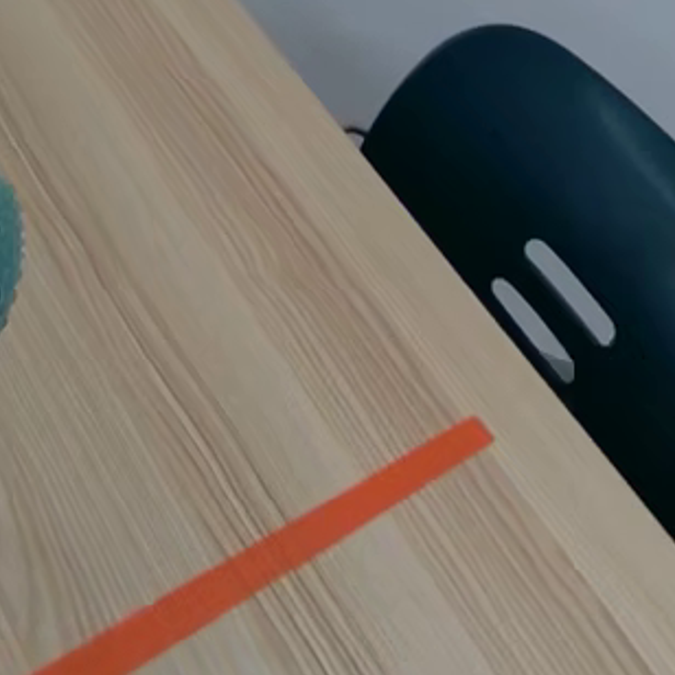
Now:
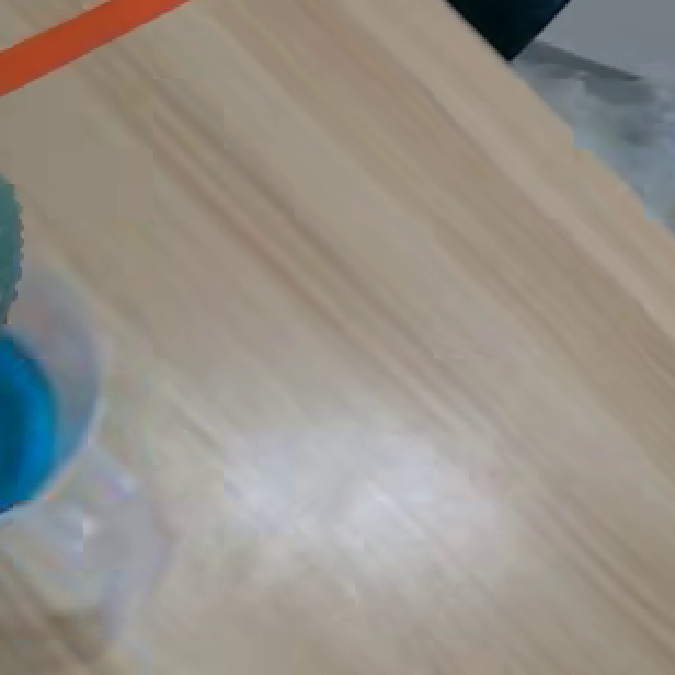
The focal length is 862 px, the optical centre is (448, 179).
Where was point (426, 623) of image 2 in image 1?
out of view
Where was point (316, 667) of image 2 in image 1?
out of view
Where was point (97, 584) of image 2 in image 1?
out of view
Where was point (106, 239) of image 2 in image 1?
out of view
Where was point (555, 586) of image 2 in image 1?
out of view
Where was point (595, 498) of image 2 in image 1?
out of view
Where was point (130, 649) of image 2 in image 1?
out of view
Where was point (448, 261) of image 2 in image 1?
out of view
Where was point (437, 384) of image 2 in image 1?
out of view
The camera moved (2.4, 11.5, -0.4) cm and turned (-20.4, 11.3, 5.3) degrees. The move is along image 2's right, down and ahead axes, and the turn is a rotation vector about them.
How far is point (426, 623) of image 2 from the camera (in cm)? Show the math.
In image 1: out of view, so can't triangulate
Depth ≈ 36.9 cm
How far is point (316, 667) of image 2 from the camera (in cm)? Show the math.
In image 1: out of view, so can't triangulate
Depth ≈ 33.8 cm
